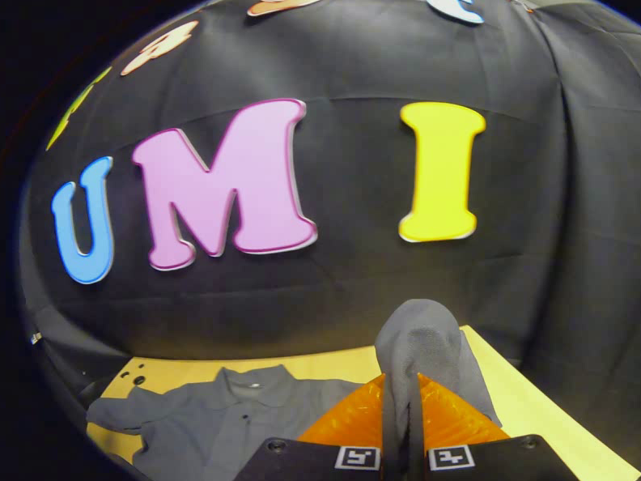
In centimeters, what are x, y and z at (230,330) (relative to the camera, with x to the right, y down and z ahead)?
(-23.3, 23.4, 57.2)

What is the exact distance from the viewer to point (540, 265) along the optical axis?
473mm

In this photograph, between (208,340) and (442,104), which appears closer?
(442,104)

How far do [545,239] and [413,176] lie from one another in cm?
40.2

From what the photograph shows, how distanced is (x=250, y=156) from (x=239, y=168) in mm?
30

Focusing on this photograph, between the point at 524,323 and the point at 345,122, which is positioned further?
the point at 524,323

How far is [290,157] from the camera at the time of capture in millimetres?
437

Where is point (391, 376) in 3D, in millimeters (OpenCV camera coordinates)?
(34, 84, 119)

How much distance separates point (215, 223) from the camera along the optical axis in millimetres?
469

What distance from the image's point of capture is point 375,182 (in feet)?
1.490

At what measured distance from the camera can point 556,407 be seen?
8.08 inches

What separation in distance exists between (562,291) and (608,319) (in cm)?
15.5

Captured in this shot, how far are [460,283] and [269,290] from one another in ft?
1.409

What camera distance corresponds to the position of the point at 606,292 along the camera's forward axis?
0.288 meters

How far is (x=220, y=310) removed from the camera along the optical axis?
1.791 ft

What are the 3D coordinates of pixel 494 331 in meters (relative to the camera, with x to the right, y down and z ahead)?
(0.459, 0.281, 0.545)

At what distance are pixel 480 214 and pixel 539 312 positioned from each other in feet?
1.175

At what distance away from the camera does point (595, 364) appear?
26.7cm

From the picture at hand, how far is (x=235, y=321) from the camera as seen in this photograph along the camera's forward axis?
559 millimetres

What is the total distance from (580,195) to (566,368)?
0.508m

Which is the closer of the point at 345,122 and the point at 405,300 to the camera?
the point at 345,122
